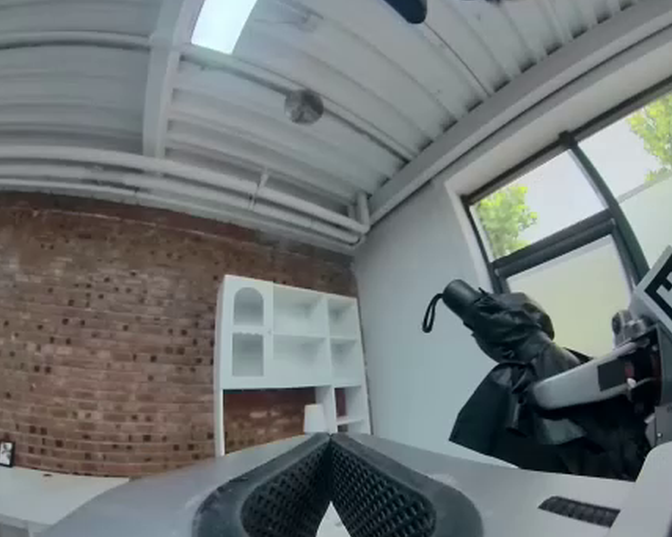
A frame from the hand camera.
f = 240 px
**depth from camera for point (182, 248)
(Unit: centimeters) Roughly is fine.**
154

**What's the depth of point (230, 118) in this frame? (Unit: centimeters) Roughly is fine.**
147

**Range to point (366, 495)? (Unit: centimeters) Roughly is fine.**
6

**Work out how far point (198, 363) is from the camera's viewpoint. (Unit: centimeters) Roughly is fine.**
126

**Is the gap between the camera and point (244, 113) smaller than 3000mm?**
yes

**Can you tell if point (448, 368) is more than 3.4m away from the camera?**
no

